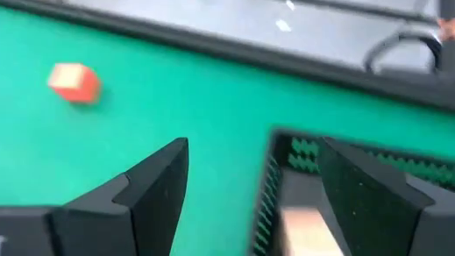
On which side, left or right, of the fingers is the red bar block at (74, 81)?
Left
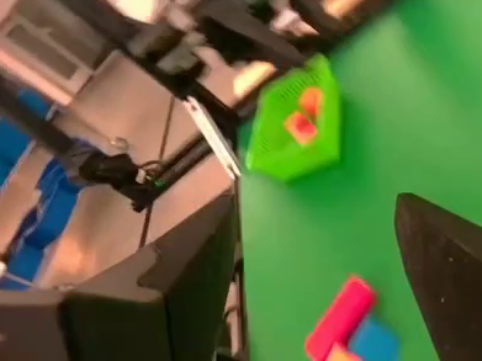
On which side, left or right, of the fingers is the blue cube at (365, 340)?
Right
